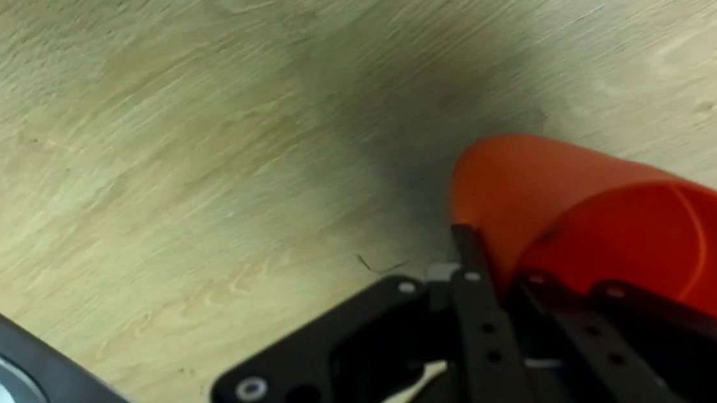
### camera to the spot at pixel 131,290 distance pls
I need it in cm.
38.6 cm.

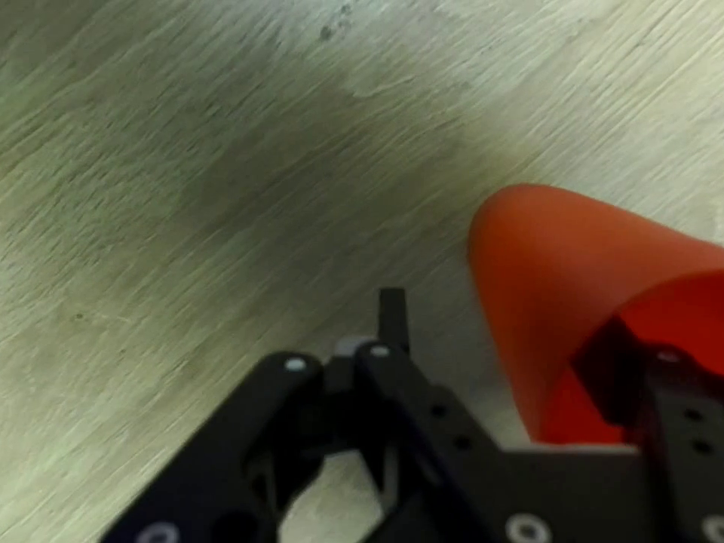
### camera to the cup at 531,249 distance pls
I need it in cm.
18.6 cm.

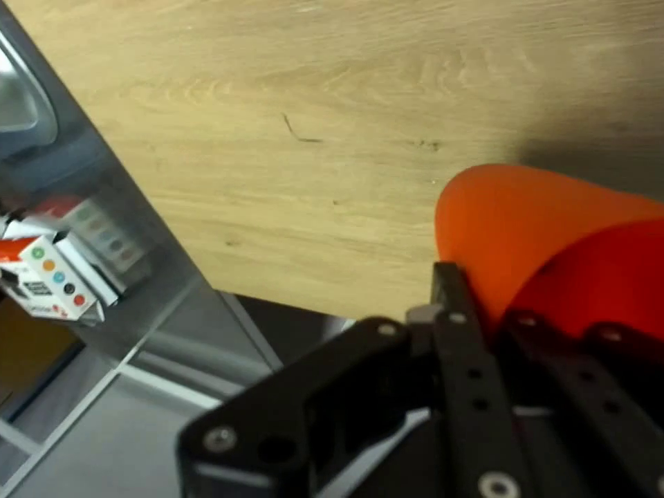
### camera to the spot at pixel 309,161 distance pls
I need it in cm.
44.6 cm.

